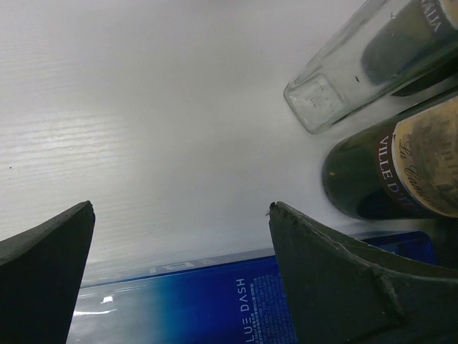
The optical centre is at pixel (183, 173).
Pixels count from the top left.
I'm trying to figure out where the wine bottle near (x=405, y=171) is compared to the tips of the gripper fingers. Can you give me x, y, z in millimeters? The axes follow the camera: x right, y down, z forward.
(131, -18, 29)
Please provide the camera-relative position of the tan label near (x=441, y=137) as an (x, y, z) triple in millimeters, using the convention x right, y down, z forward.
(130, -18, 155)
